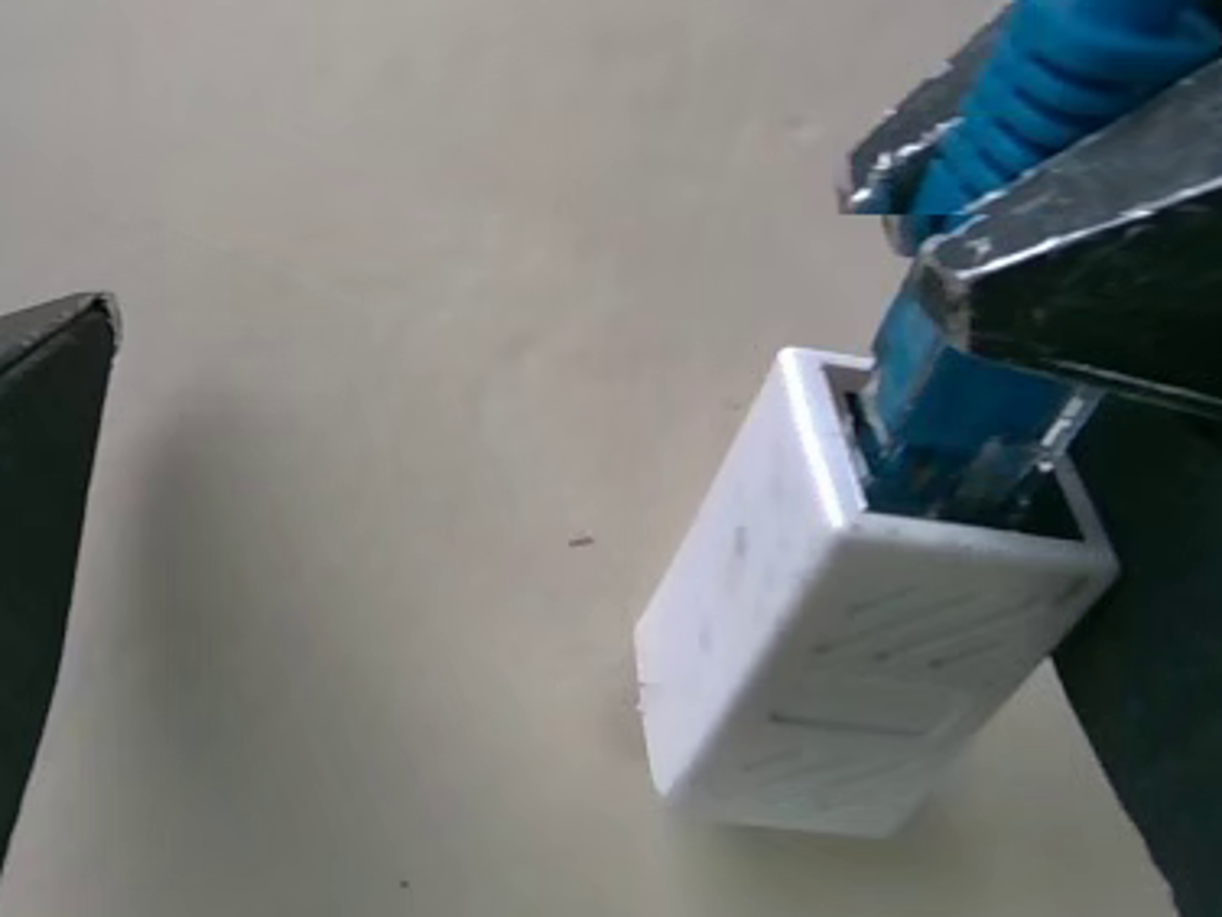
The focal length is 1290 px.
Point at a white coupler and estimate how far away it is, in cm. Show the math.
Location: (862, 609)
Edge pixels: (685, 537), (1002, 702)
Apparent size = √((1002 - 685)² + (702 - 537)²) = 357 px
Physical size ≈ 2.4 cm
Depth = focal length × physical size / apparent size = 1290 × 2.4 / 357 = 8.7 cm
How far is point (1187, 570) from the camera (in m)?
0.073
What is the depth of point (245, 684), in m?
0.099
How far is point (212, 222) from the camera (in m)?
0.117
